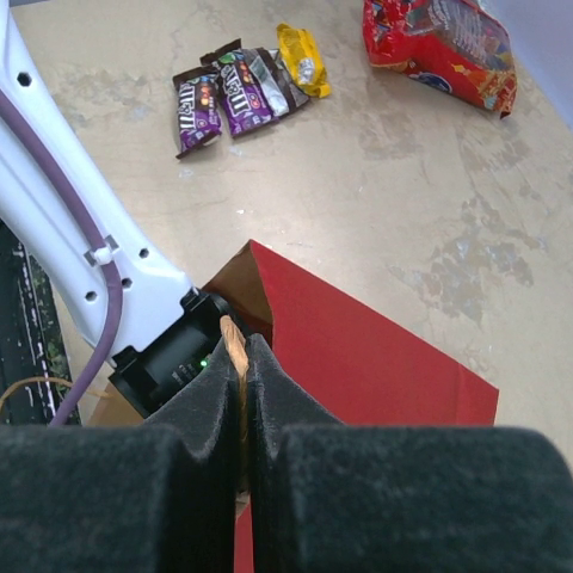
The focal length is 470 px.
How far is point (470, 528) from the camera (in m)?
0.030
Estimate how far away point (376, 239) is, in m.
0.546
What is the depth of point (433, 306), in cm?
52.0
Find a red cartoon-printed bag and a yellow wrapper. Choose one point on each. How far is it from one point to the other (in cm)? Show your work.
Red cartoon-printed bag: pixel (447, 44), depth: about 55.4 cm
Yellow wrapper: pixel (299, 48), depth: about 60.7 cm
Difference in the image plane: about 17.3 cm
Depth difference = 60.7 - 55.4 = 5.3 cm
Straight-line distance = sqrt(difference in the image plane^2 + depth difference^2) = sqrt(17.3^2 + 5.3^2) = 18.1 cm
